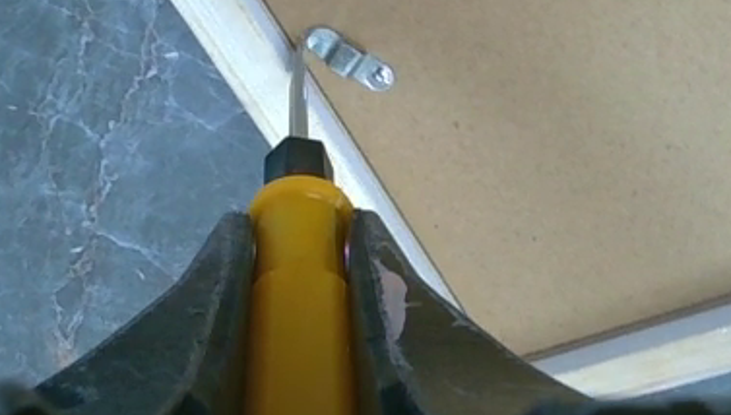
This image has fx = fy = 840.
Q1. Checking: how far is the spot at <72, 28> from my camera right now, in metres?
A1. I'd estimate 0.219 metres.

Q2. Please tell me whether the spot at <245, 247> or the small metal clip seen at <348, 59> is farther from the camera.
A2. I'd go with the small metal clip seen at <348, 59>.

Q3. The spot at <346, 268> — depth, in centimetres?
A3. 12.5 centimetres.

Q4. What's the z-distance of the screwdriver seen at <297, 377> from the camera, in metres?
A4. 0.108 metres, roughly.

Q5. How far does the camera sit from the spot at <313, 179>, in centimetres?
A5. Maybe 14.1 centimetres.

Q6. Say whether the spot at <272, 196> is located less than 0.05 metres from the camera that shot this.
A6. No.

